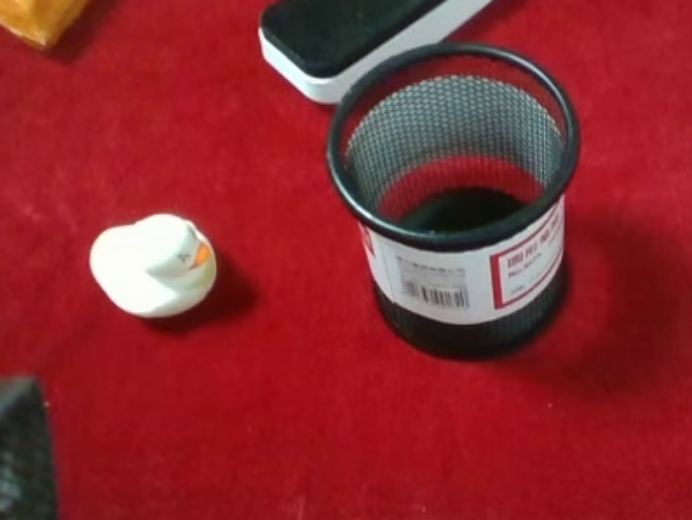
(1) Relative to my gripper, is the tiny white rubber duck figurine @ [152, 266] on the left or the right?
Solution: Left.
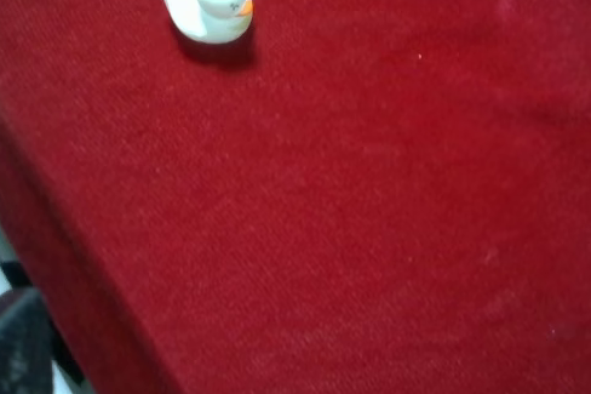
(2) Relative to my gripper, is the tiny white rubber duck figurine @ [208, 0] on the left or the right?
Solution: Left.
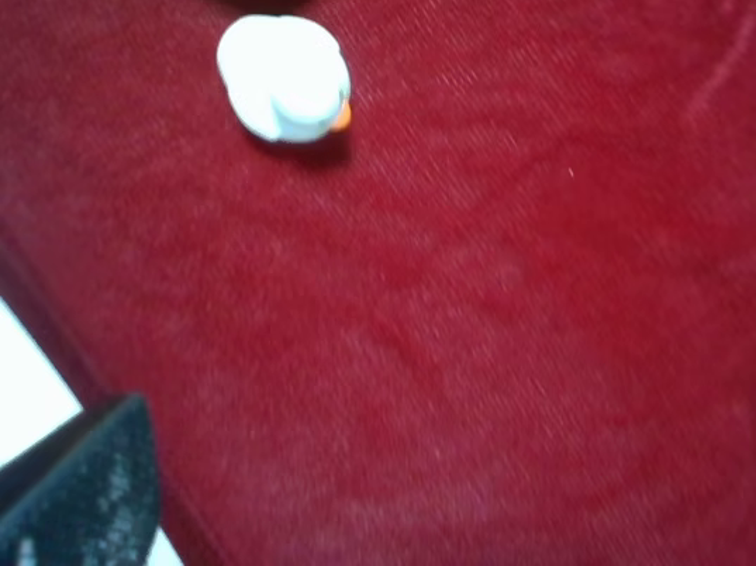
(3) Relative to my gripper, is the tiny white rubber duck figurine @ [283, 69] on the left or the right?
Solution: Left.
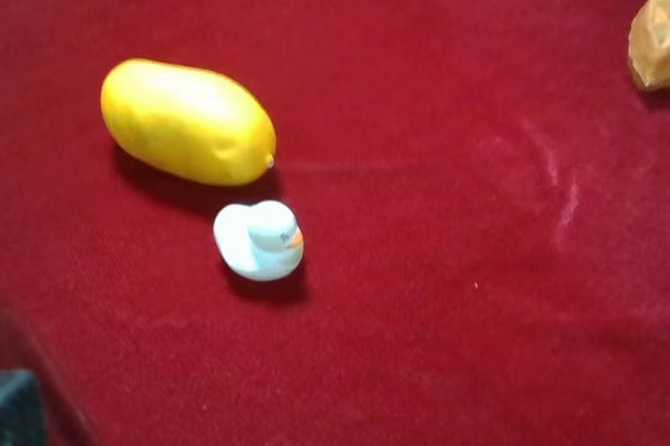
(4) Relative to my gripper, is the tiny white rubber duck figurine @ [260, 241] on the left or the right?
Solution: Left.
